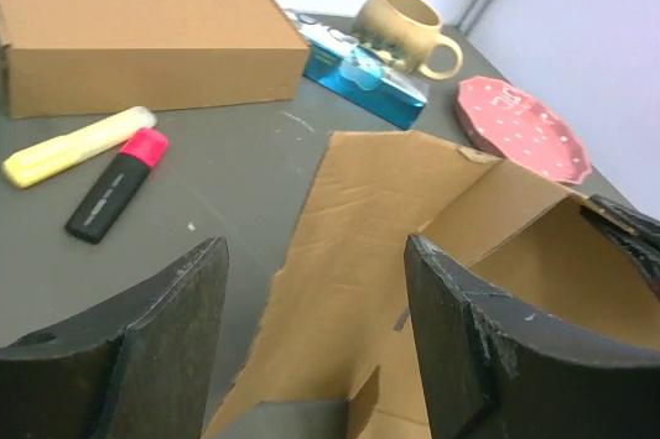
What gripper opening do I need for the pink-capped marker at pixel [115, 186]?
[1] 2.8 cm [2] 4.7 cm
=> [1]
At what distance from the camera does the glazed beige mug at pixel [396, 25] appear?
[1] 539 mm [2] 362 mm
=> [1]
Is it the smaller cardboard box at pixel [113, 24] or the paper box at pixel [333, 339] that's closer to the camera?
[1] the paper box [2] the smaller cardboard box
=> [1]
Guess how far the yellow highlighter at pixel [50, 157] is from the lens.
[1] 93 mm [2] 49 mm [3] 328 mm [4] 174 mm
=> [3]
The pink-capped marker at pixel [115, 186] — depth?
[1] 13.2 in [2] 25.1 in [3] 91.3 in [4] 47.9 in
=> [1]
